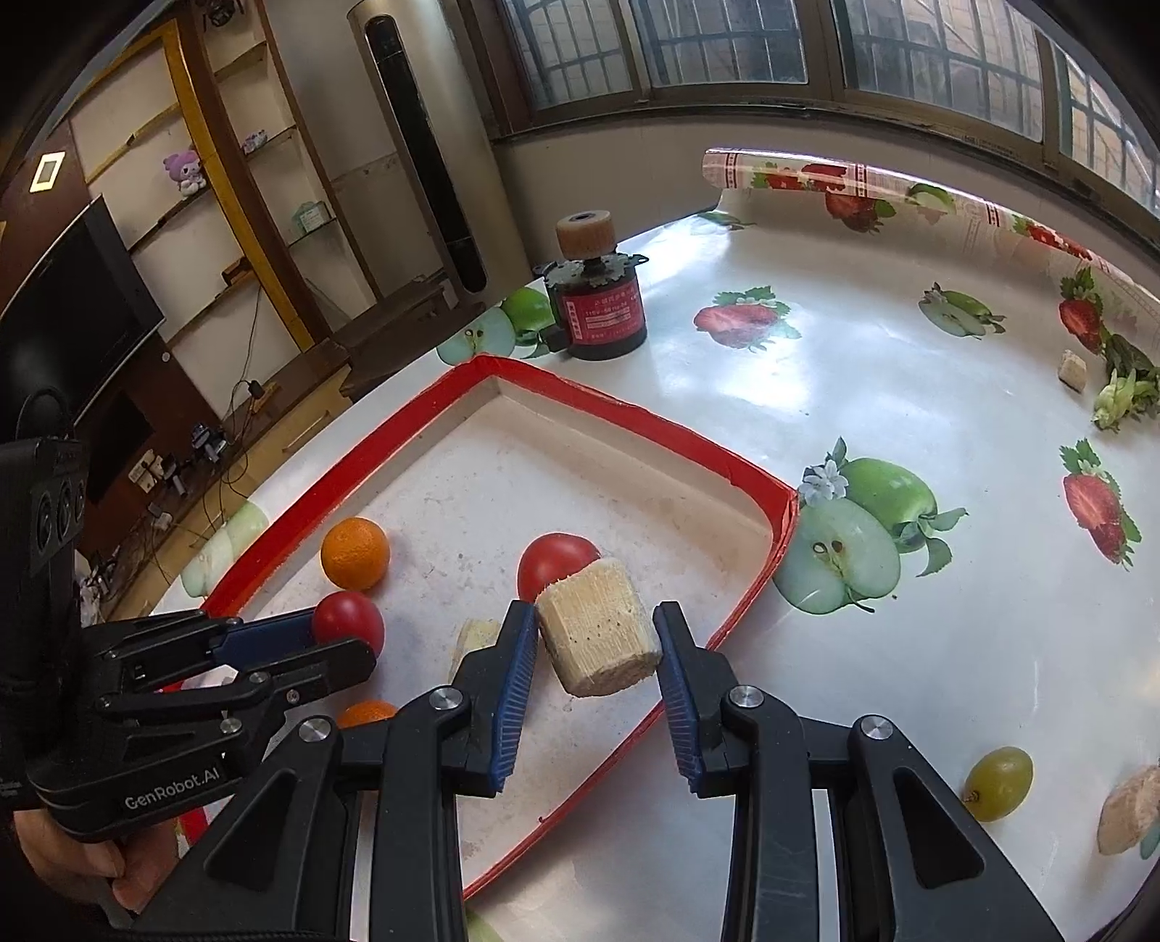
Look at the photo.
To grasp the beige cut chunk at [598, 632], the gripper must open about 2.7cm.
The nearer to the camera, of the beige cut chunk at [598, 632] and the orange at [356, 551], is the beige cut chunk.
